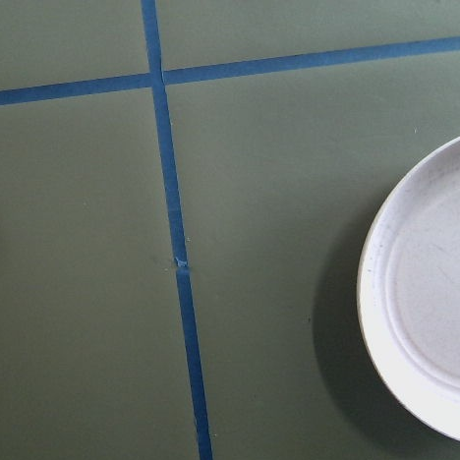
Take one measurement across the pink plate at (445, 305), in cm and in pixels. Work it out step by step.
Actual size ≈ 18.3 cm
Edges: (428, 155), (428, 425)
Size in pixels = 425 − 155 = 270 px
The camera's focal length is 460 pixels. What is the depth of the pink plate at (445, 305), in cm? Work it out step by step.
Distance from the camera = focal length × actual size / size in pixels = 460 × 18.3 / 270 = 31.2 cm
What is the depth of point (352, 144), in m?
0.329
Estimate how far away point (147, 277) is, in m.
0.333
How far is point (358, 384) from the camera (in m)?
0.343
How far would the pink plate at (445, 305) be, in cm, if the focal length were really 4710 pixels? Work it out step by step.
Distance from the camera = focal length × actual size / size in pixels = 4710 × 18.3 / 270 = 319.2 cm
